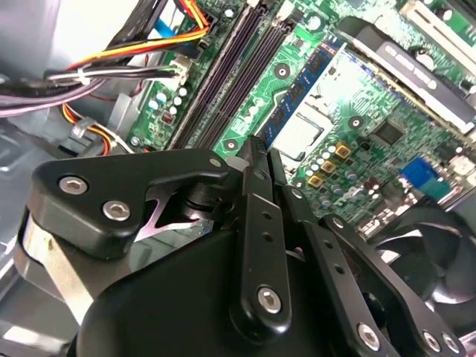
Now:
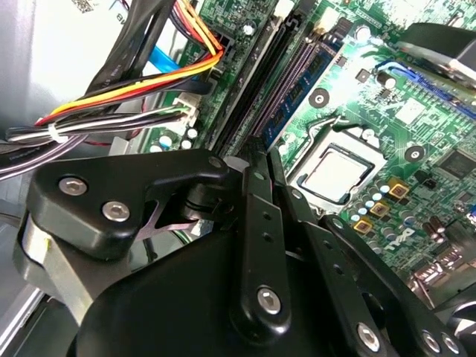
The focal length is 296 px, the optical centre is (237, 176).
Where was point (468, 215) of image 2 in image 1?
[398, 177]
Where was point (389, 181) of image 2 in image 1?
[336, 144]
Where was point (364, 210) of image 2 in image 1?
[316, 166]
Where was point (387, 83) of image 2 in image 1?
[333, 63]
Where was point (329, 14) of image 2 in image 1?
[287, 5]
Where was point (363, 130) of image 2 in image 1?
[315, 100]
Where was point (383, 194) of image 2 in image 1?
[331, 154]
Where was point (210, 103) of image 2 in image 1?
[198, 69]
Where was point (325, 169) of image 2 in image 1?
[286, 130]
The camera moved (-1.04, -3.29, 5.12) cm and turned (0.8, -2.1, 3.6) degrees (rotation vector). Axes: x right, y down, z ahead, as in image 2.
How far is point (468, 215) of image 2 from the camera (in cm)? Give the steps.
In image 1: (398, 177)
Lens distortion: small
Corrected for the turn = (398, 177) rotated by (-0.8, 2.1, -3.6) degrees = (412, 171)
Shift in x = 412 - 468 = -56 px
Pixels from centre = 412 - 237 = 175 px
Depth = (focal length * move right - pixels from centre * move ahead) / shift = (296 * (-1.04) - 175 * 5.12) / (-56) = (-307.84 - 896) / (-56) = -1203.84 / (-56) = 21.5 cm
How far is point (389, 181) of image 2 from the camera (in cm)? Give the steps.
In image 1: (336, 144)
Lens distortion: small
Corrected for the turn = (336, 144) rotated by (-0.8, 2.1, -3.6) degrees = (346, 141)
Shift in x = 346 - 389 = -43 px
Pixels from centre = 346 - 237 = 109 px
Depth = (focal length * move right - pixels from centre * move ahead) / shift = (296 * (-1.04) - 109 * 5.12) / (-43) = (-307.84 - 558.08) / (-43) = -865.92 / (-43) = 20.1 cm
